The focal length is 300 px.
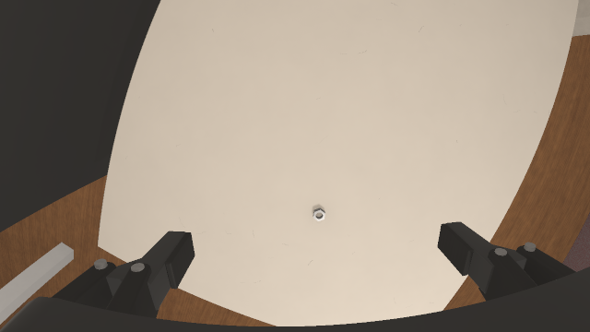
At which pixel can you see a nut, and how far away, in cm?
(319,218), 42.8 cm

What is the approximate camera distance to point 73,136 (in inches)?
20.11

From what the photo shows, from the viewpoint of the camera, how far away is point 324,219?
1.426 ft

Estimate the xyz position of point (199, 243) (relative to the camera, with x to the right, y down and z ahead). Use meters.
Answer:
(-0.152, 0.123, 0.449)

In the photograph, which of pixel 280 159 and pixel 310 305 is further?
pixel 310 305

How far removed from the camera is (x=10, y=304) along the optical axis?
33.90 inches

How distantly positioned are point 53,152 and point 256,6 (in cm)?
47.9

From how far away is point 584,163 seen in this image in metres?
1.248

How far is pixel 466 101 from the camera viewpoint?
387 mm

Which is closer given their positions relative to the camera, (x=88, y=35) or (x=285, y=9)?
(x=285, y=9)

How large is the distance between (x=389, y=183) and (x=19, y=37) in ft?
1.950

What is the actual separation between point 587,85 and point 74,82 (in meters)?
2.314

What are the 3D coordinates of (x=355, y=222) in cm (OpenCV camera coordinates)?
(9.0, 8.5, 43.5)

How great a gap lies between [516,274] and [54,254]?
2.008 metres

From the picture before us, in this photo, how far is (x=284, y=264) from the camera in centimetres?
45.5

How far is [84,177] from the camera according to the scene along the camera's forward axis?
1.994 feet

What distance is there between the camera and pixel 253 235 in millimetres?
443
